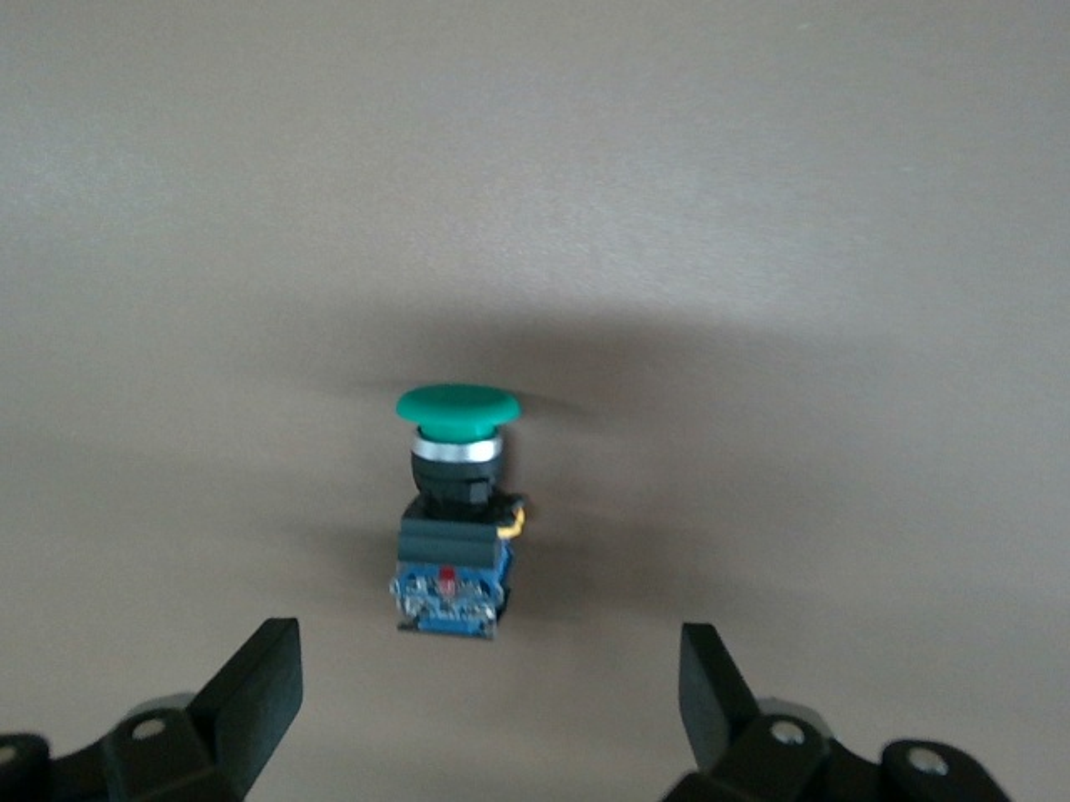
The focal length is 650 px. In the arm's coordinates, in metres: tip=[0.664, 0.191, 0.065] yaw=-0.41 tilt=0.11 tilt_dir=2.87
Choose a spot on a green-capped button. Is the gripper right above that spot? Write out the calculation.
Green-capped button: at (455, 520)
Going straight down, the gripper lands at: (528, 545)
Error right in the image ≈ -0.020 m
Error up in the image ≈ 0.018 m
Image right, in the arm's axes = (cos(yaw), sin(yaw)) = (cos(-0.41), sin(-0.41)) = (0.917, -0.399)
Image up, in the arm's axes = (-sin(yaw), cos(yaw)) = (0.399, 0.917)
Move = error right × image right + error up × image up = -0.020 × (0.917, -0.399) + 0.018 × (0.399, 0.917) = (-0.011, 0.024) m
Target = tip + move = (0.664, 0.191) + (-0.011, 0.024) = (0.653, 0.215) m
Distance to move = √((-0.011)² + 0.024²) = 0.026 m
Lined up (within 0.02 m)? 0.026 ≥ 0.02, so no
